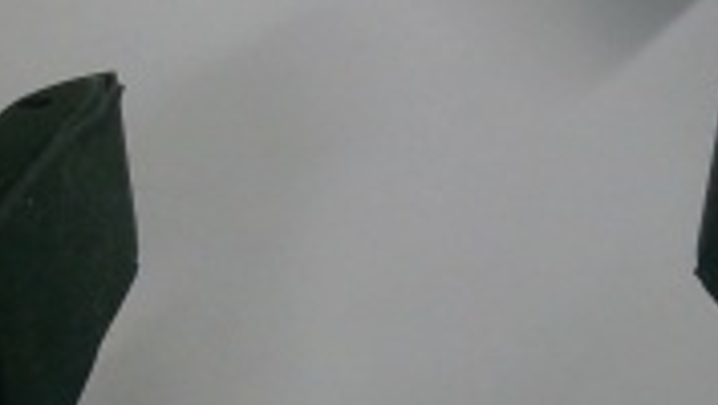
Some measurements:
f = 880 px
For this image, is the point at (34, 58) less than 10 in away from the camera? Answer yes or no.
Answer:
yes
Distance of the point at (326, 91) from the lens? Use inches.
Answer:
approx. 7.6 in
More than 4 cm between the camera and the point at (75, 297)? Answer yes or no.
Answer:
yes
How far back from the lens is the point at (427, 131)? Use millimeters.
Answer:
approx. 199 mm
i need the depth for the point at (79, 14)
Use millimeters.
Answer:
approx. 177 mm
